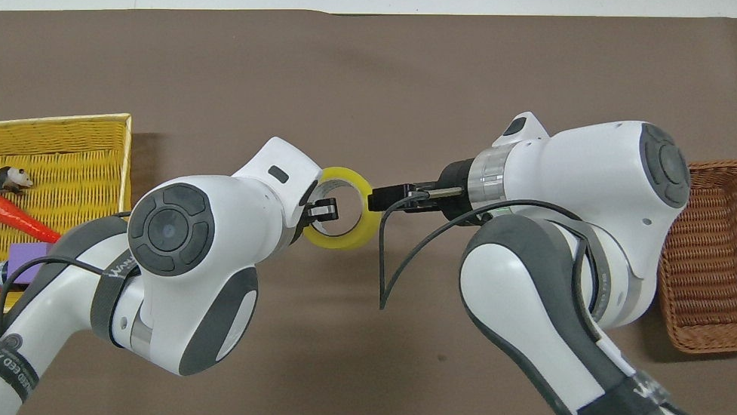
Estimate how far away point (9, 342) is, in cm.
40.5
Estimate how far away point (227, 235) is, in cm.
40.2
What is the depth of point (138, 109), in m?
0.896
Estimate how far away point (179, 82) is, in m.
0.906
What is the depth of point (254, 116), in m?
0.899
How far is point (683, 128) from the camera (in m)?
0.901
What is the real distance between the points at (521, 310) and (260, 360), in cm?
56.3
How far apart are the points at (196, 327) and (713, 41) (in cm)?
100.9
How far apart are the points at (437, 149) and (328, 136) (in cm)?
19.1
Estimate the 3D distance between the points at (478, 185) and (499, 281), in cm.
16.0
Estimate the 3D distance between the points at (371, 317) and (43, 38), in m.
0.763
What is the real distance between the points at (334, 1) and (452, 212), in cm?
53.5
